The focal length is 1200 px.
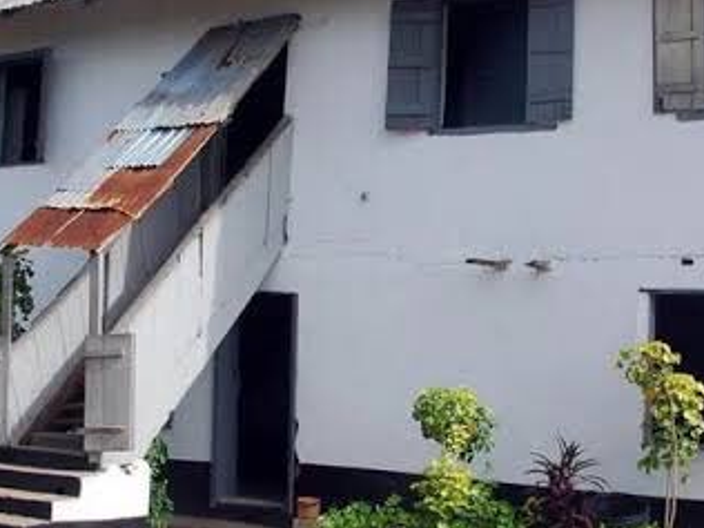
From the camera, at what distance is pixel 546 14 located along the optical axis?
10387 mm

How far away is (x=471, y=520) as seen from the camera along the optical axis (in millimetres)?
8496

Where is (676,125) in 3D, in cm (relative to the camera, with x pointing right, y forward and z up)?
(265, 972, 113)

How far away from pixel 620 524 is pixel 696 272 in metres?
2.08

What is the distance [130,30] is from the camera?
1326 centimetres

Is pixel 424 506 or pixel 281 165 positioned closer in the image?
pixel 424 506

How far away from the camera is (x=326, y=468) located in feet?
36.6

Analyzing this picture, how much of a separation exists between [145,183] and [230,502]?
348 cm

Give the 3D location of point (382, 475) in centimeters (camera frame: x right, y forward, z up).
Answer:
(27, 1082, -191)

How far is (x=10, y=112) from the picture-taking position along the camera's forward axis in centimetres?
1459

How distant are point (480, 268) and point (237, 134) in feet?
13.0

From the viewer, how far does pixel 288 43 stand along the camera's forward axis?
1193 centimetres

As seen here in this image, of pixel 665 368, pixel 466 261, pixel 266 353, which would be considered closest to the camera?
pixel 665 368

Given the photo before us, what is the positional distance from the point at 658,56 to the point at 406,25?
2.43m

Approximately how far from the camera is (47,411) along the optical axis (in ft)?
38.2

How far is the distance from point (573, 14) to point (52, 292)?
6545mm

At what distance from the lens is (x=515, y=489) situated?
1015 centimetres

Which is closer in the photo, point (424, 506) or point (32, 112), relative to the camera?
point (424, 506)

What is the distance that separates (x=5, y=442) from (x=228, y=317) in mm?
2262

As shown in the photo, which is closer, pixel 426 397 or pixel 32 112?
pixel 426 397

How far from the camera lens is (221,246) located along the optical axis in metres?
11.0

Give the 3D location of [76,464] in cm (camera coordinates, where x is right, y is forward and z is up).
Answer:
(-229, 1004, -167)

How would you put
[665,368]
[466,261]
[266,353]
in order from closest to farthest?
[665,368]
[466,261]
[266,353]
